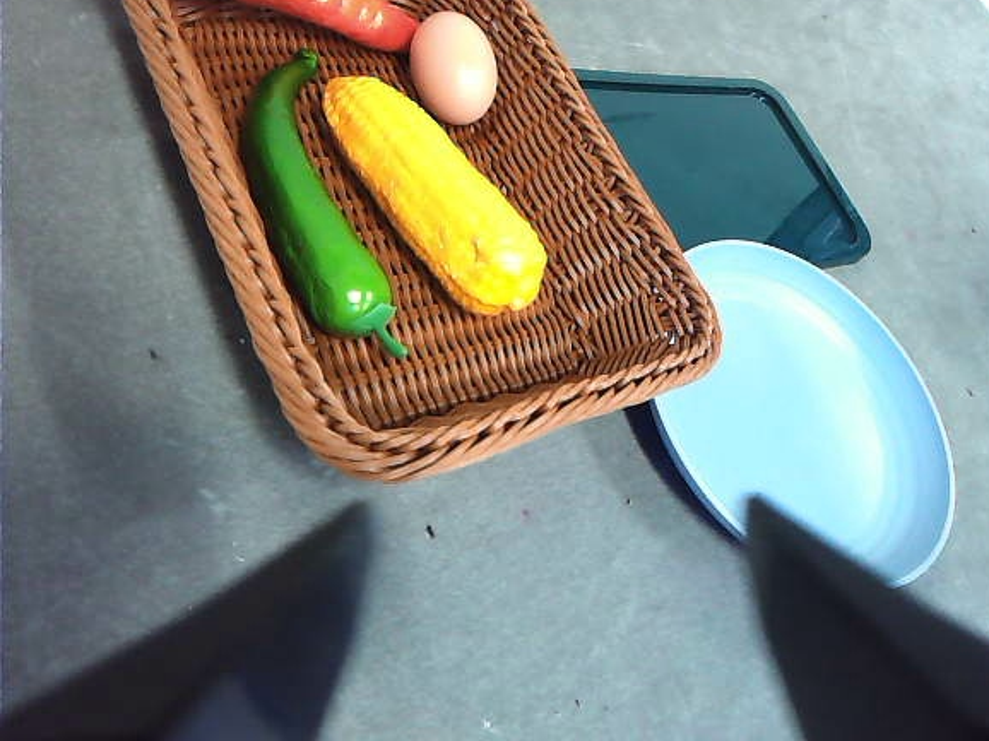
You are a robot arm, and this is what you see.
(1) Would the basket at pixel <659, 368> be on the left or right hand side of a person looking over the camera's shoulder?
Solution: right
(2) Suppose someone pokes the basket at pixel <659, 368> so it slides right in the picture; does it go toward the centre or away from the centre of the frame?
Solution: away from the centre
(3) Viewed upside down, would the green pepper at pixel <312, 226> look lower in the photo than the pink ball?
Solution: no
(4) Is the green pepper at pixel <312, 226> closer to the image's left edge than to its right edge?
Solution: yes
